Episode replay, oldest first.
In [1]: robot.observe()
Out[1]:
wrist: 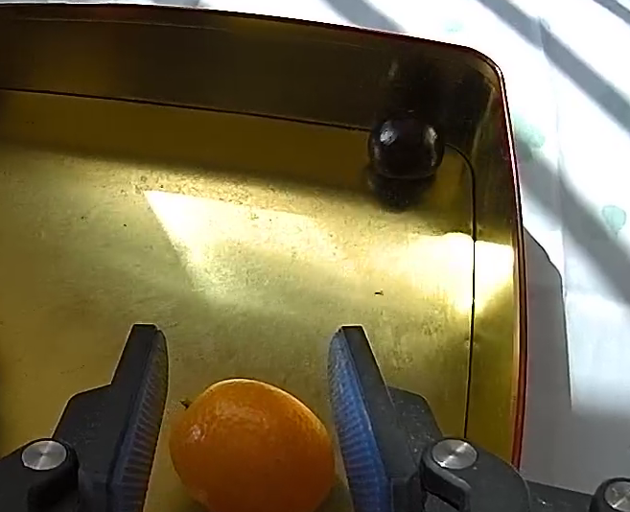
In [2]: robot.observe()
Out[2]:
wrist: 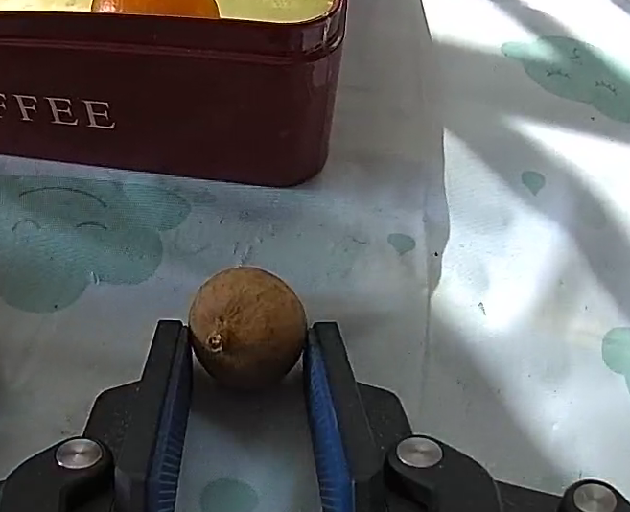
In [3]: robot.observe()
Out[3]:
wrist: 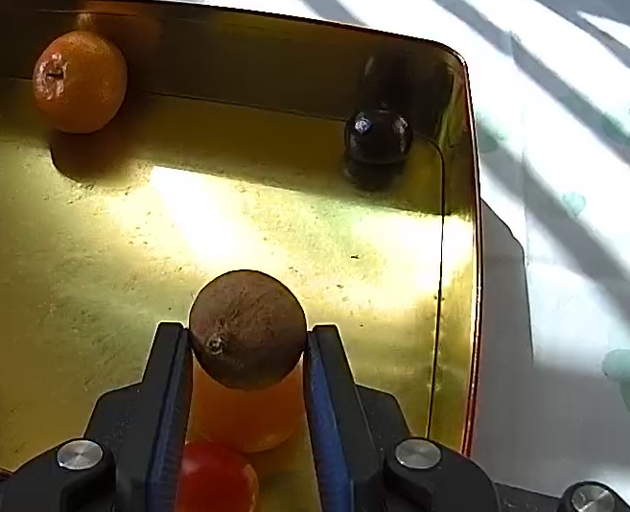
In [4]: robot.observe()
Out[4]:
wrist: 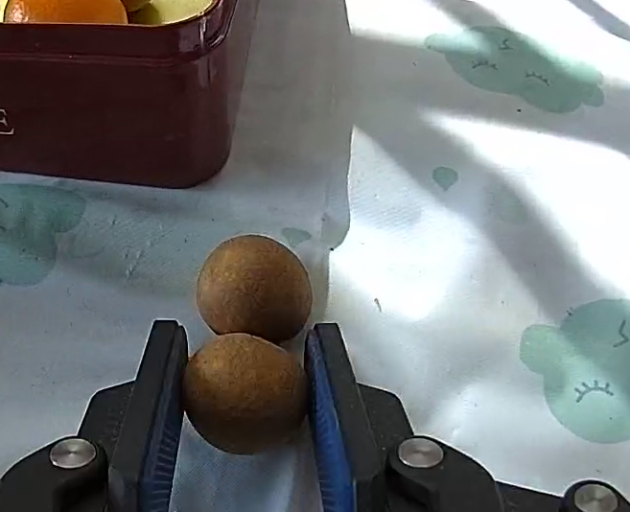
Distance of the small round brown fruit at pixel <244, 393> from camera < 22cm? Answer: Yes
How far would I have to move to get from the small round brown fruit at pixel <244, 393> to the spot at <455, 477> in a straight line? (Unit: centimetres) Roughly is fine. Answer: 4
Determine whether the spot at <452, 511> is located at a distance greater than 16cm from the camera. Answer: No
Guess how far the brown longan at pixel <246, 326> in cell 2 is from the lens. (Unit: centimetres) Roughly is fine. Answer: 11
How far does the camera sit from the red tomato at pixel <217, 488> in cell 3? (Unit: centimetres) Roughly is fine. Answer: 13
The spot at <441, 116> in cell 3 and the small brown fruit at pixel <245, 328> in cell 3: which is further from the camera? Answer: spot at <441, 116> in cell 3
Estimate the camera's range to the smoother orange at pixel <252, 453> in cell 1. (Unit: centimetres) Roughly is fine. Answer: 13
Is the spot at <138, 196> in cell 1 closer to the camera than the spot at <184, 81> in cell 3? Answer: Yes
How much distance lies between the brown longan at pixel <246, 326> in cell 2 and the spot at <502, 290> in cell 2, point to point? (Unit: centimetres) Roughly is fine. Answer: 7
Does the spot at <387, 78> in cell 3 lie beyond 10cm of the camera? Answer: Yes
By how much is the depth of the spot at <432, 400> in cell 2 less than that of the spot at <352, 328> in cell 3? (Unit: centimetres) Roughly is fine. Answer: 6
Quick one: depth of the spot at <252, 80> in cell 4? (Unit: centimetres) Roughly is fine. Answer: 18
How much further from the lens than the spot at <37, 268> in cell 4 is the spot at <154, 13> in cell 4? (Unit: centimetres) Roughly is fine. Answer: 6
